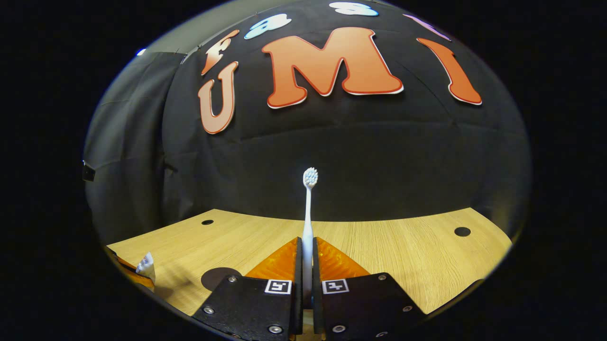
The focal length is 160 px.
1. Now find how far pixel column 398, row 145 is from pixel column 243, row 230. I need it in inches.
20.7 in.
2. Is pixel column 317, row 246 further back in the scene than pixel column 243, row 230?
Nope.
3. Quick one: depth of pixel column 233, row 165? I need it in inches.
20.9 in.
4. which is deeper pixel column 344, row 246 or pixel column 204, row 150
Pixel column 204, row 150.
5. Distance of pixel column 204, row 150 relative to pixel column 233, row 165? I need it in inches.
8.7 in.
